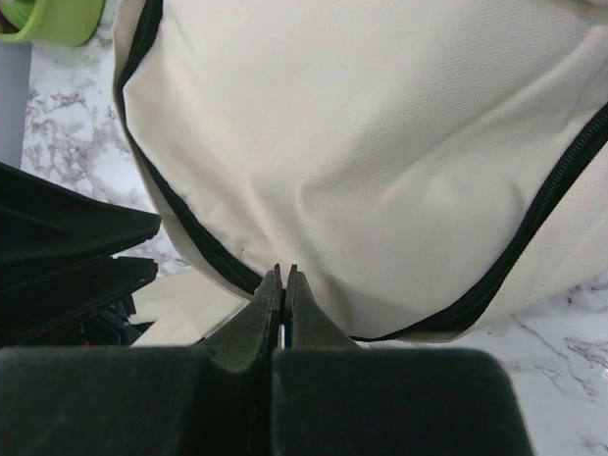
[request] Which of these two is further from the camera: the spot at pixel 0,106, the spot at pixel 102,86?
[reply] the spot at pixel 0,106
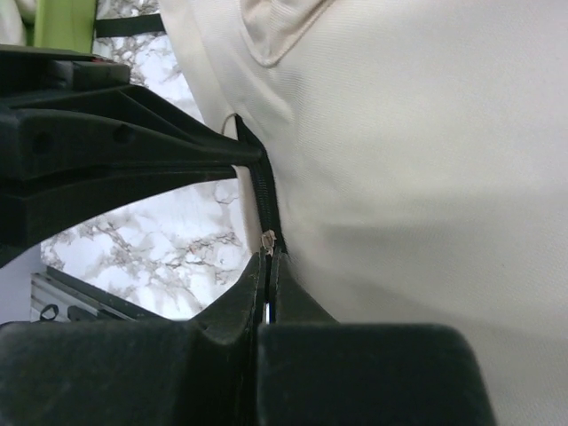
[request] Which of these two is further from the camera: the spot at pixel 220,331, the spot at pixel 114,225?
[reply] the spot at pixel 114,225
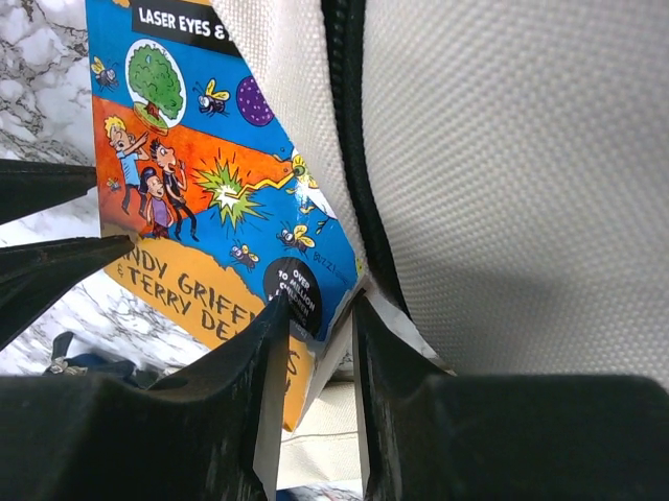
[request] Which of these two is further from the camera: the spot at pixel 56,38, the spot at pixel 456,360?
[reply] the spot at pixel 56,38
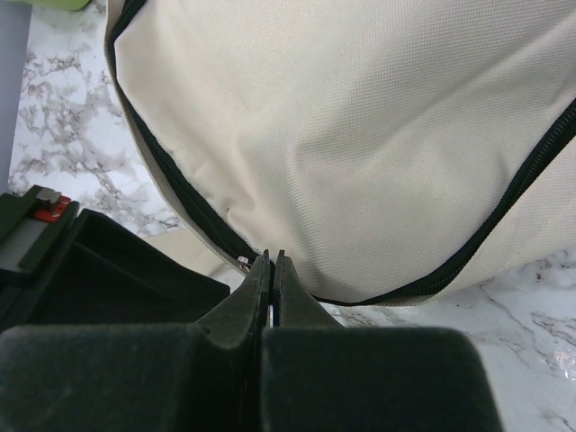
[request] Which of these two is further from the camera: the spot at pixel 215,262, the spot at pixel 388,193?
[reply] the spot at pixel 215,262
